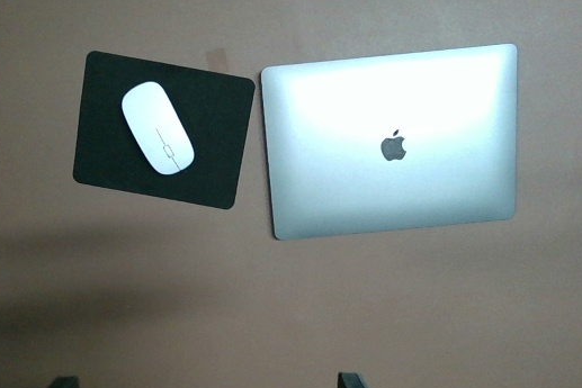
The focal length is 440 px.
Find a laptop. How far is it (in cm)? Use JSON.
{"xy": [386, 142], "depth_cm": 53.1}
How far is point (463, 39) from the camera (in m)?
0.514
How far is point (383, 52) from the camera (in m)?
0.518
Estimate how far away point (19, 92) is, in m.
0.533
